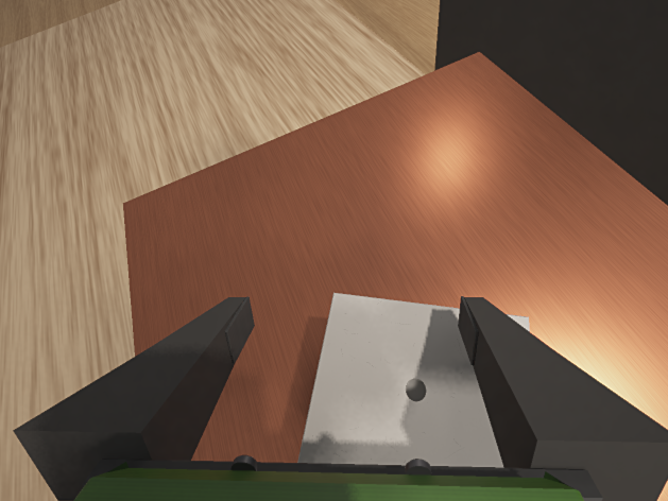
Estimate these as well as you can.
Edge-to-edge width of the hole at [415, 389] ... 0.008m
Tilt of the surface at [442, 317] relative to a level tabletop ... 0°
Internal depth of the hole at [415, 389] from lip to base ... 0.006m
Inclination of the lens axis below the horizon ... 62°
